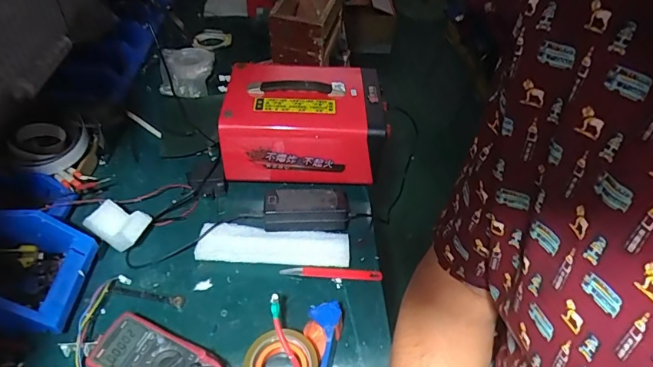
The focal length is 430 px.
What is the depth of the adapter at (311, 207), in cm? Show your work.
Endpoints: (263, 209), (349, 209)
Real size ≈ 15.6 cm
Size in the image = 349 - 263 = 86 px
Distance from the camera = focal length × real size / size in the image = 430 × 15.6 / 86 = 78.0 cm
